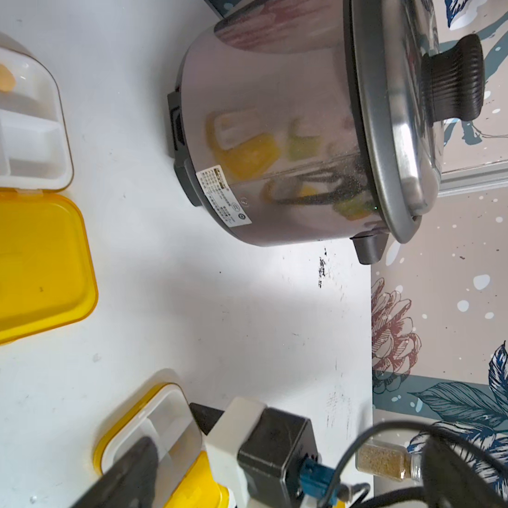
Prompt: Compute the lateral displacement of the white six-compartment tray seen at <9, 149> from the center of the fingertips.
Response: Around 142 mm to the left.

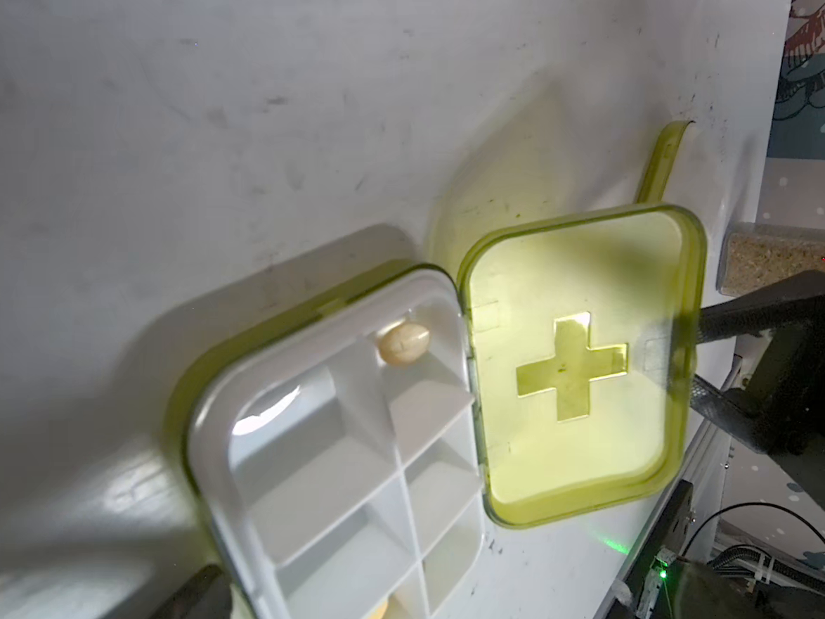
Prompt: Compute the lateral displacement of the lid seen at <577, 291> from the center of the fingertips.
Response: Around 35 mm to the right.

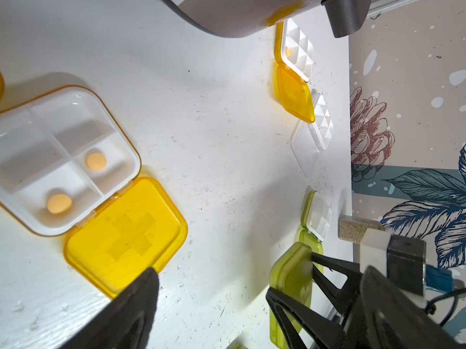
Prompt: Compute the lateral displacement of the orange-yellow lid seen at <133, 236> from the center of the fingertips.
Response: Around 99 mm to the left.

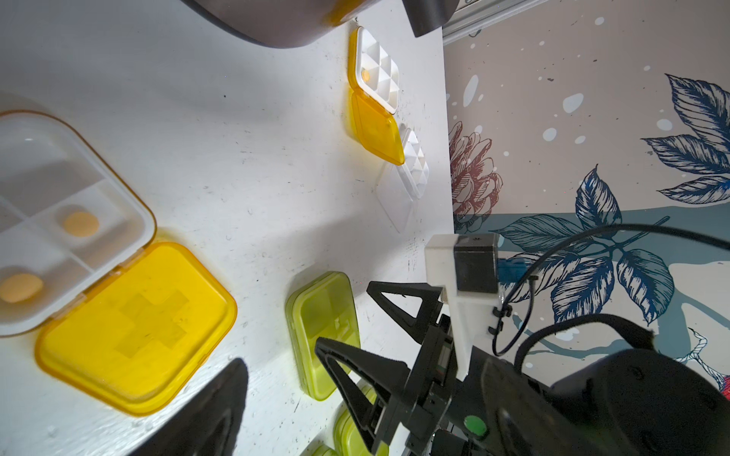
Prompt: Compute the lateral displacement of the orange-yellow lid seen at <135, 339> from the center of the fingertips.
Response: Around 125 mm to the left.

